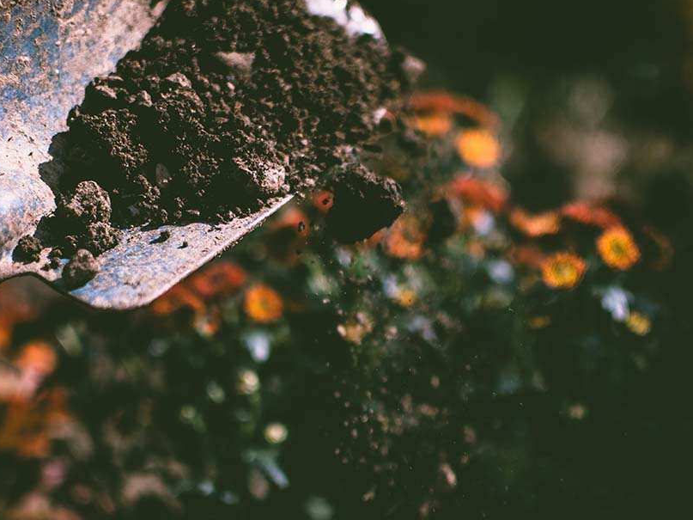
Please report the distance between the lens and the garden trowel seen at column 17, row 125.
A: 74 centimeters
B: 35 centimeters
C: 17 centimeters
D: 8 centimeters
B: 35 centimeters
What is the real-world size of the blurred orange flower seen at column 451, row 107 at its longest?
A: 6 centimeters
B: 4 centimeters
B: 4 centimeters
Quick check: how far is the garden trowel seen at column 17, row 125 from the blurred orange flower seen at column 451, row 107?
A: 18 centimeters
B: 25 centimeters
A: 18 centimeters
